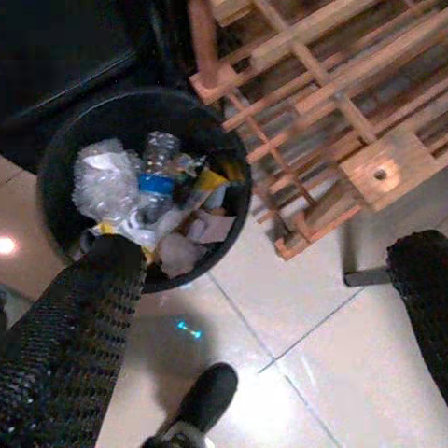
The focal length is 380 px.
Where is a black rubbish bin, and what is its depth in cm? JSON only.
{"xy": [127, 116], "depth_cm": 49.2}
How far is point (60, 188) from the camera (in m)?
0.465
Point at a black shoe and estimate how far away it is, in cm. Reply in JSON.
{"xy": [208, 399], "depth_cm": 58.2}
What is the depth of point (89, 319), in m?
0.066
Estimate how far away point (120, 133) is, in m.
0.515
